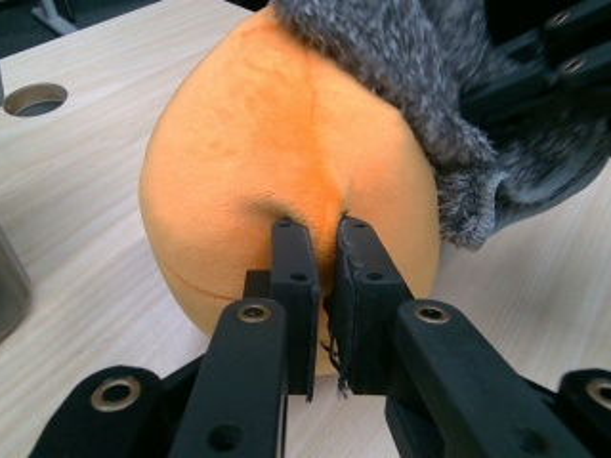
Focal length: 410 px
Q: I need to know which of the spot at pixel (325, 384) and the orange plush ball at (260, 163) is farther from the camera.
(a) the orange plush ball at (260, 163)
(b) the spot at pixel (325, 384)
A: b
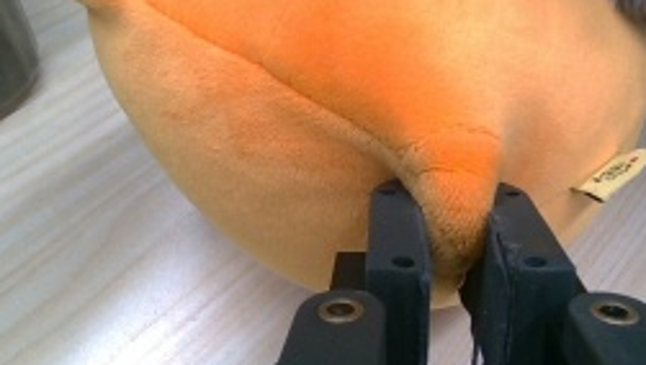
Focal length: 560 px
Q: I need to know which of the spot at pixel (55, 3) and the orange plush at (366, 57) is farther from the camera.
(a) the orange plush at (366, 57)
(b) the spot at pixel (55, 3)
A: b
